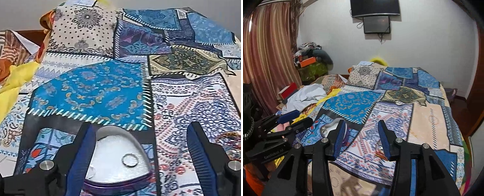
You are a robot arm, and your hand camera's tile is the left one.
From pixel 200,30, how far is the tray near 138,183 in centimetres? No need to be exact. About 74 cm.
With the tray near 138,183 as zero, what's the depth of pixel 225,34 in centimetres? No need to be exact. About 53 cm.
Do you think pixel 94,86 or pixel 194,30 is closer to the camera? Pixel 94,86.
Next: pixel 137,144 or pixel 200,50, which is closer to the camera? Pixel 137,144.
